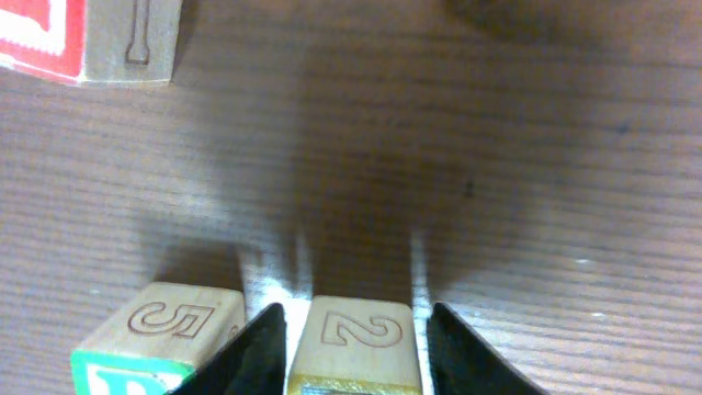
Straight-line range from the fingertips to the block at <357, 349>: 1.1 cm.
